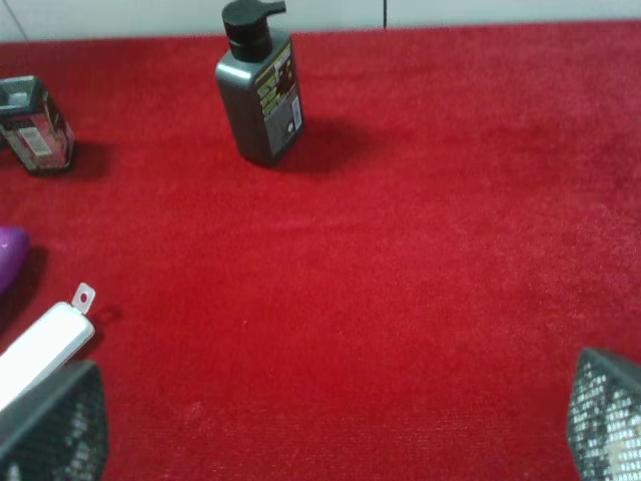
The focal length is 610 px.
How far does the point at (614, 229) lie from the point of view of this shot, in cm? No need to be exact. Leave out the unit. 48
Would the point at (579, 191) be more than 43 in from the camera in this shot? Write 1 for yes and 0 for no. 0
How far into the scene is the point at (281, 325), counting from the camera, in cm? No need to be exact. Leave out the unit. 45
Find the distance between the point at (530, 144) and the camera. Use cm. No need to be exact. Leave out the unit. 53
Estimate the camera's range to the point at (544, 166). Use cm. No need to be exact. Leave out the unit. 52
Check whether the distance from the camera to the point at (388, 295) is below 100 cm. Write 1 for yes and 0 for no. 1
